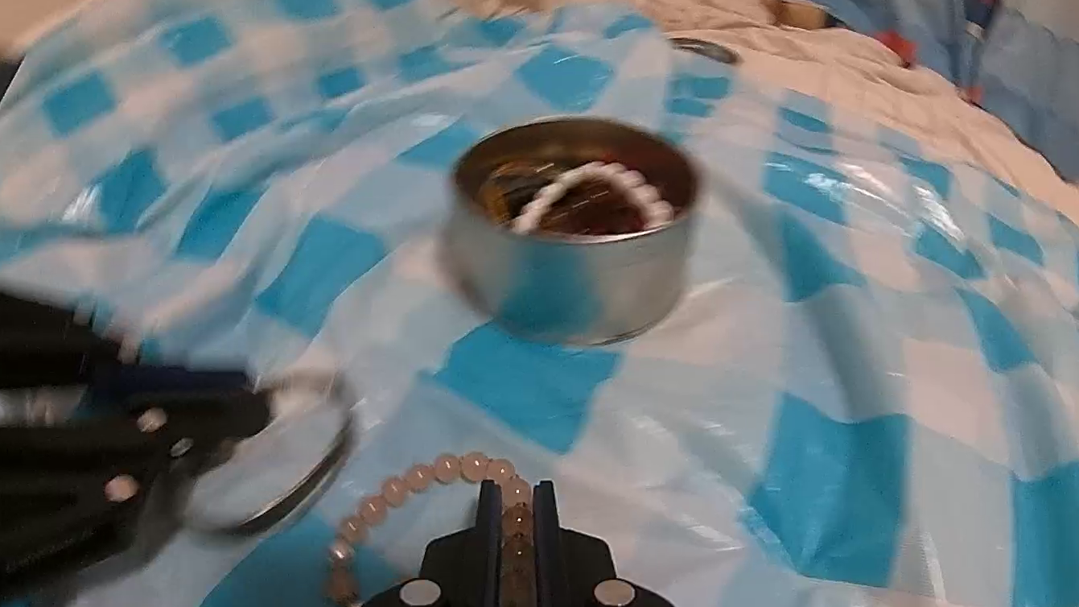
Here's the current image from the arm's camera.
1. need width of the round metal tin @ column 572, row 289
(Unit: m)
0.086
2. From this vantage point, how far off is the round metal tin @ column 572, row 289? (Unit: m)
0.163
